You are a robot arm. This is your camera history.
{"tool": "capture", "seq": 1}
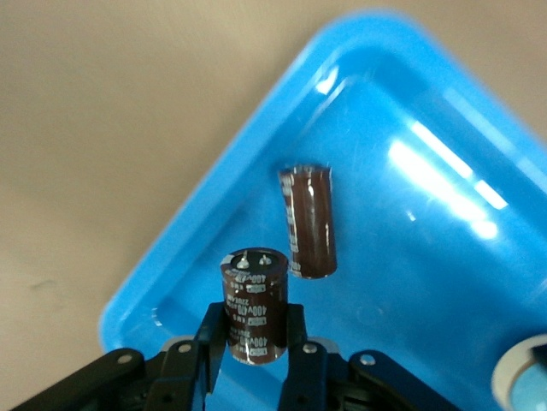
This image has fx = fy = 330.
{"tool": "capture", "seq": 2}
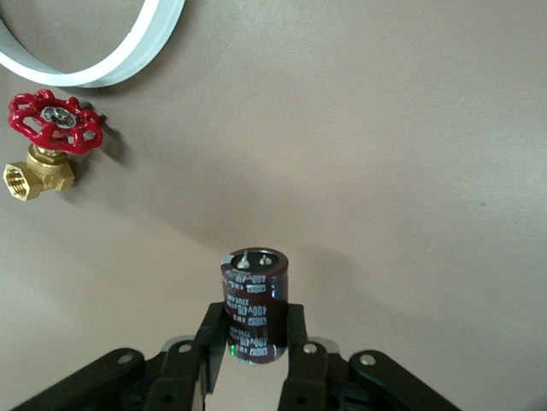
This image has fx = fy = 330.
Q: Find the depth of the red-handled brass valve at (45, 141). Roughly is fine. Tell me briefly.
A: Roughly 19 cm.
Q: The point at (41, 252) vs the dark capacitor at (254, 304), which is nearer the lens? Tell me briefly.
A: The dark capacitor at (254, 304) is closer.
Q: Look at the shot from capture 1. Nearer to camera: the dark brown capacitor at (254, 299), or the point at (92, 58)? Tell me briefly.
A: That would be the dark brown capacitor at (254, 299).
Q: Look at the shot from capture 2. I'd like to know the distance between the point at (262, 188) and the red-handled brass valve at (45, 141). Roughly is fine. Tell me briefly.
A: It's about 13 cm.
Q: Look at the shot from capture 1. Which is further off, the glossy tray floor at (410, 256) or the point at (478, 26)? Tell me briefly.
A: The glossy tray floor at (410, 256) lies farther out.
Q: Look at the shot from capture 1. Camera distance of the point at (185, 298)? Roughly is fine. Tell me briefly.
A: That's 23 cm.
